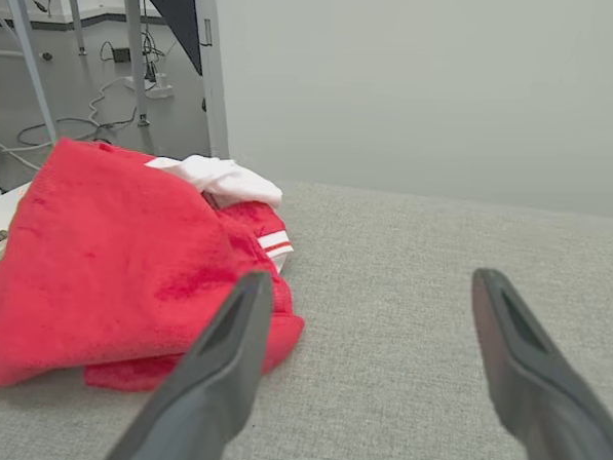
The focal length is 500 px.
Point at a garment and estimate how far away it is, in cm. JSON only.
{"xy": [125, 260], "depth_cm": 25.2}
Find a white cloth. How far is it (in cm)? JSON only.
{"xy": [221, 178], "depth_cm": 32.2}
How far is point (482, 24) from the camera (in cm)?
59.0
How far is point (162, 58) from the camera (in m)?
2.213
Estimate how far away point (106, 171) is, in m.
0.283
